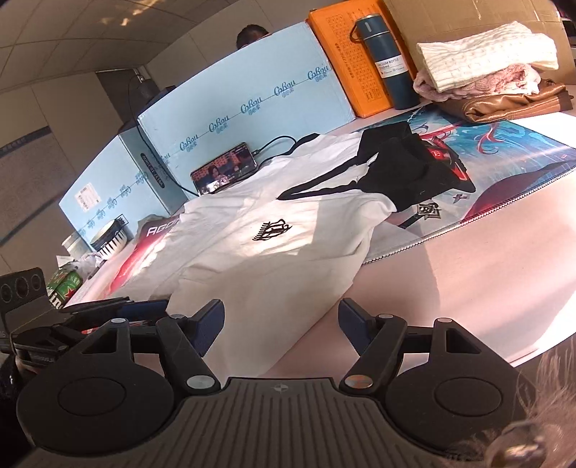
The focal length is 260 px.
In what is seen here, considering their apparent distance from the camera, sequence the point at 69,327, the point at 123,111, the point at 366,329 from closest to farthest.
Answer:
the point at 366,329 < the point at 69,327 < the point at 123,111

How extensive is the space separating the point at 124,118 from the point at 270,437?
3895 millimetres

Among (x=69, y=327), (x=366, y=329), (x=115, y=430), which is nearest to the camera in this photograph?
(x=115, y=430)

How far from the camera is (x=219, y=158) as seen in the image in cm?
59.6

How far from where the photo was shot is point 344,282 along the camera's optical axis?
0.174 metres

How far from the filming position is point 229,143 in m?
0.590

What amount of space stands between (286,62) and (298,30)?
0.087 m

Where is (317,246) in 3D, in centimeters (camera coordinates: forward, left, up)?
(21.5, -3.1, -0.5)

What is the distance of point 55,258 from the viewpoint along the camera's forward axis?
168.1cm

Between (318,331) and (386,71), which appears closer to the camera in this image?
(318,331)

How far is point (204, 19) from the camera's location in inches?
117.73

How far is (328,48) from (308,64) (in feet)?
0.199

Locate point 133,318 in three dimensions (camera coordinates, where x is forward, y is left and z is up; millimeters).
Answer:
(228, 142, -76)

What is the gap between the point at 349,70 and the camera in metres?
0.495

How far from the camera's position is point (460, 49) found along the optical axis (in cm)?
26.7

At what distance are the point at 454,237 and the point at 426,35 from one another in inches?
20.13

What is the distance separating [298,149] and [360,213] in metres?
0.355

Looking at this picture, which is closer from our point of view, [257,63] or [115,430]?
[115,430]

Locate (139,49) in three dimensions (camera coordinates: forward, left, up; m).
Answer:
(2.762, 2.006, 2.750)

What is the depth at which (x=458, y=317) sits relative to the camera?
0.372ft

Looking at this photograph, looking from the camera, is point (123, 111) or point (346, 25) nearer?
point (346, 25)

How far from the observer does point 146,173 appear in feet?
2.061

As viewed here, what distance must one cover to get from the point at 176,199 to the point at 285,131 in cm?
35.7
